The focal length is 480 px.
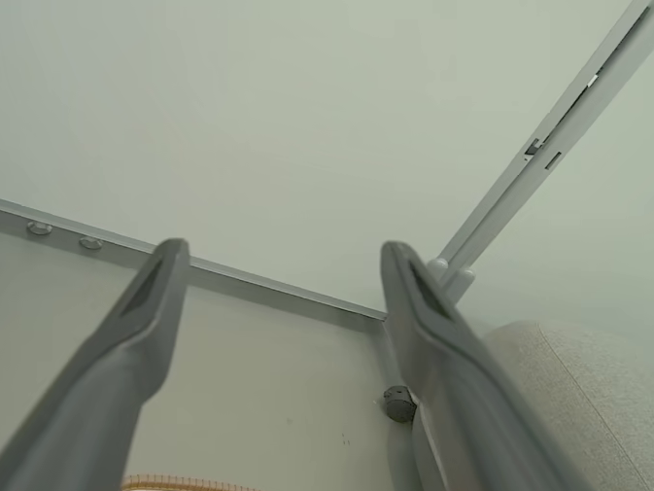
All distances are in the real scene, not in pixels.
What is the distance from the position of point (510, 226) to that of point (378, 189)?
0.261 meters

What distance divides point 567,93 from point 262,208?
0.490 m

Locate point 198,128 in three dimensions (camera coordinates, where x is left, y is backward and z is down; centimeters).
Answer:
(18.0, -65.2, -16.6)

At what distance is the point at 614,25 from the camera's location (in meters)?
0.691

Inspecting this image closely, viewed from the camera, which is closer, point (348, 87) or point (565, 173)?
point (348, 87)

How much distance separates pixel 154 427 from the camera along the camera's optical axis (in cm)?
59.6

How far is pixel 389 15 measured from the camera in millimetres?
615

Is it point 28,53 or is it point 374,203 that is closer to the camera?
point 28,53

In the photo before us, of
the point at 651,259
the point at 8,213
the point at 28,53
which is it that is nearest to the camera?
the point at 28,53

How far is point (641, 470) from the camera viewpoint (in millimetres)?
483

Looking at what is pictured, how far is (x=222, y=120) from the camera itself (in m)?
0.651

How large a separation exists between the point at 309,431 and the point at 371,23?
0.582m

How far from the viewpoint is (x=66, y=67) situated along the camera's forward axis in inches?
22.28

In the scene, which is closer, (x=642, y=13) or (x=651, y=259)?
(x=642, y=13)

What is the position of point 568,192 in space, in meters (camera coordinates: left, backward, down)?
(-0.406, -0.846, -0.091)

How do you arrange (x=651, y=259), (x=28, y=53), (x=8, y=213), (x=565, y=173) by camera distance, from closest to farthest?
(x=28, y=53) < (x=8, y=213) < (x=565, y=173) < (x=651, y=259)

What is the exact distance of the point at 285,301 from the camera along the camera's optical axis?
0.937 meters

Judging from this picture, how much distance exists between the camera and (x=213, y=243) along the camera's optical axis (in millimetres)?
773

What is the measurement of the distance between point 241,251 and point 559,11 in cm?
57.6

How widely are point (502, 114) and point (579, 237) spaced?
12.51 inches

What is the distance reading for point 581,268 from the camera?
96.0cm

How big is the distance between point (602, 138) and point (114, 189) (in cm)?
76.5

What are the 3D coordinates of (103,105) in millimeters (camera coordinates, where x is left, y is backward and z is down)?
(300, -604, -189)
